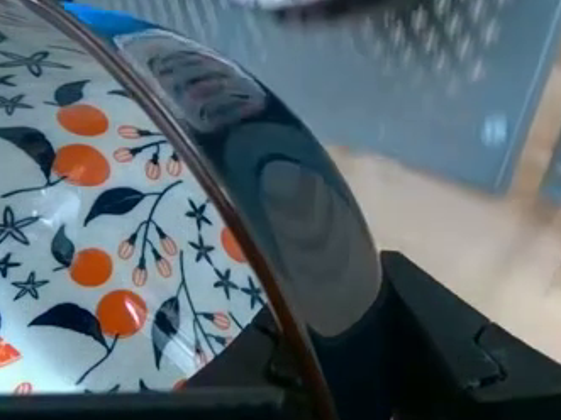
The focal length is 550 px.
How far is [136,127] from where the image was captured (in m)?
0.143

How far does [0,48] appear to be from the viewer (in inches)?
4.83

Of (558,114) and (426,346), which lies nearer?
(426,346)

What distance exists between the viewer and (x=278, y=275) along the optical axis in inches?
2.71

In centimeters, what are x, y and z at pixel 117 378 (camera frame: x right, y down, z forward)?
(-4.3, 4.4, 14.9)

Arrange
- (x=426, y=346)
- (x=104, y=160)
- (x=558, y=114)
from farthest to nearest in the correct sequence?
(x=558, y=114) > (x=104, y=160) > (x=426, y=346)

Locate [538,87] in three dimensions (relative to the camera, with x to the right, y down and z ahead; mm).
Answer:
(98, -47, 202)

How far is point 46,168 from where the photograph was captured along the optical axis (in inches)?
5.91

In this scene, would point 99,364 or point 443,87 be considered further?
point 443,87

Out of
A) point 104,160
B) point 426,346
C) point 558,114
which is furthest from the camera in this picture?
point 558,114

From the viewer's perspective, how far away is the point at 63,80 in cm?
13.2

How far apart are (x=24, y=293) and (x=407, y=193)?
276 mm

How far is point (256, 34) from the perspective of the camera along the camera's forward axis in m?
0.286

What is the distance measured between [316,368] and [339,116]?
0.653 feet

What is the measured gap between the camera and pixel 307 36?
266mm

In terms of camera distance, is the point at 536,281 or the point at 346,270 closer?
the point at 346,270

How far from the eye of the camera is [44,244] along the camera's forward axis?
6.06 inches

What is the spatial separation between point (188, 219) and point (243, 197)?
0.077m

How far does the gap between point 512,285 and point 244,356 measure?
305 millimetres

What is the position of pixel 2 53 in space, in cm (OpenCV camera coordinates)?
(-6.3, -3.5, 12.5)

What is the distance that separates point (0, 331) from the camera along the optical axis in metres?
0.151

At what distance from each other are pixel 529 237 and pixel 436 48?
15.8 cm

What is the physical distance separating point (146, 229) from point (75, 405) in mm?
117
